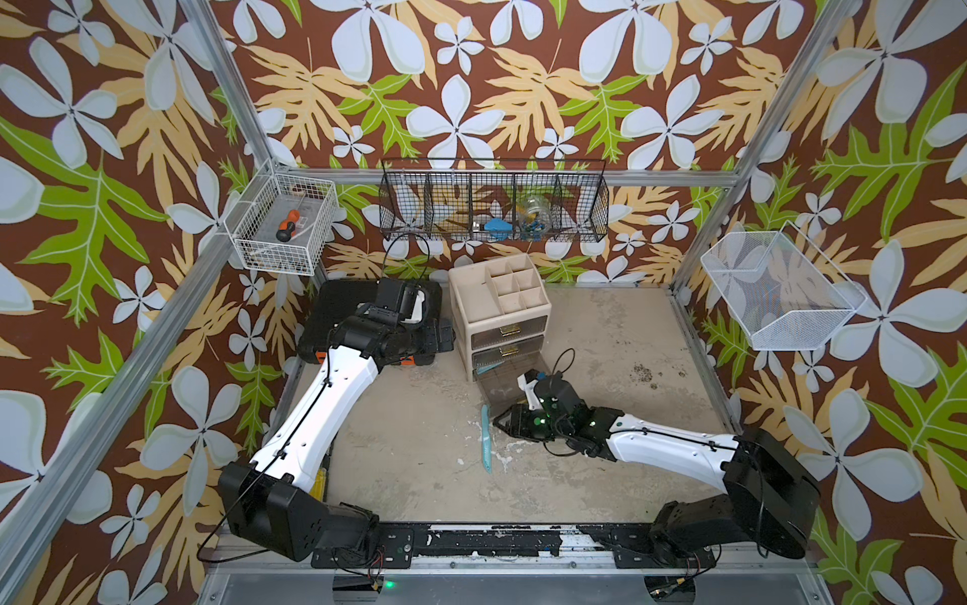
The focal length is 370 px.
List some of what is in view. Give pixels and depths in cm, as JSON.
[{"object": "white mesh corner basket", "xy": [784, 292], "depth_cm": 82.4}, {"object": "blue item in basket", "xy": [498, 227], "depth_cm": 96.9}]
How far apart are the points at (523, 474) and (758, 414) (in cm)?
60.2
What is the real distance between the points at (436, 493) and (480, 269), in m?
0.52
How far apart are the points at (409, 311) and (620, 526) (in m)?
0.64
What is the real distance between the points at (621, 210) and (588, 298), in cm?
29.1
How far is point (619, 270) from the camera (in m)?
1.24
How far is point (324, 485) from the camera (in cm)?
81.2
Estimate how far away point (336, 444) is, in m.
0.90
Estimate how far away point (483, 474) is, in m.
0.86
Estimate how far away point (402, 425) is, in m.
0.93
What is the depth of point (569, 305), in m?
1.20
